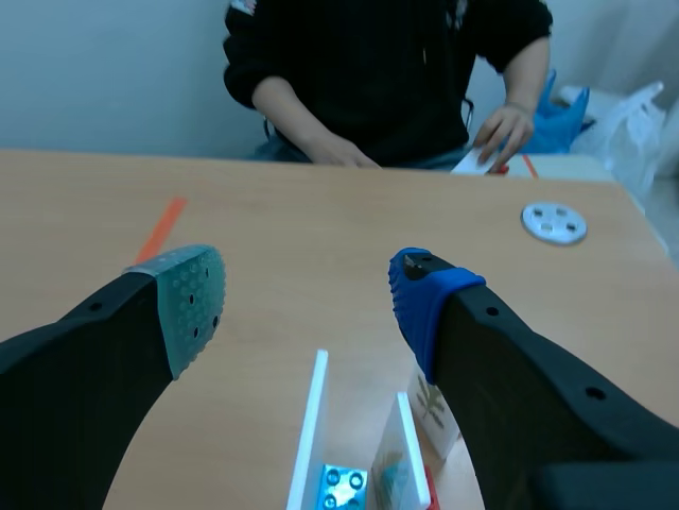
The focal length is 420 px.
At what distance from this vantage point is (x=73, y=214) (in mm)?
514

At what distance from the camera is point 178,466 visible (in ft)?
1.026

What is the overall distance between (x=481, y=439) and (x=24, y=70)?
3.823 feet

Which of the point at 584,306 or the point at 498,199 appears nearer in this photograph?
the point at 584,306

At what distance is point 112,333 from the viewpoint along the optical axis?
0.089m

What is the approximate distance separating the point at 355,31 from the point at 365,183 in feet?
0.996

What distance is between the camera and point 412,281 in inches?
5.02

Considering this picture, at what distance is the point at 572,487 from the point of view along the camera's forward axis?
1.83 inches

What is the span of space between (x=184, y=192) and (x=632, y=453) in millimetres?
564

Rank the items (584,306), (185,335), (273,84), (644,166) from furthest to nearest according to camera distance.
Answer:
(644,166) → (273,84) → (584,306) → (185,335)

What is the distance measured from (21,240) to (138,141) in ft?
2.141

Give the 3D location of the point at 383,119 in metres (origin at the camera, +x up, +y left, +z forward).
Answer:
(0.248, -0.069, 0.774)

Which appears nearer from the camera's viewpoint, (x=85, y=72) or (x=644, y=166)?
(x=85, y=72)

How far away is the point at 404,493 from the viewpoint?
0.720 feet

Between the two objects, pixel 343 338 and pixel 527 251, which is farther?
pixel 527 251

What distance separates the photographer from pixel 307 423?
0.182 metres

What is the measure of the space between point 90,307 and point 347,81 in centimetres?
73.7

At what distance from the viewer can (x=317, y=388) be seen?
0.633 feet

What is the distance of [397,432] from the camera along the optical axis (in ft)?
0.765

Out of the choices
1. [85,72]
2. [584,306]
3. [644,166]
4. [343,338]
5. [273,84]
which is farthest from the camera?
[644,166]

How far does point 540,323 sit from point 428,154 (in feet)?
1.614

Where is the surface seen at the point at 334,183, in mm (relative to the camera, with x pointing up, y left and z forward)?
(96, 16, 573)

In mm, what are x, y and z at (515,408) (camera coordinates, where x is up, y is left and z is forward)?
(-31, -34, 83)
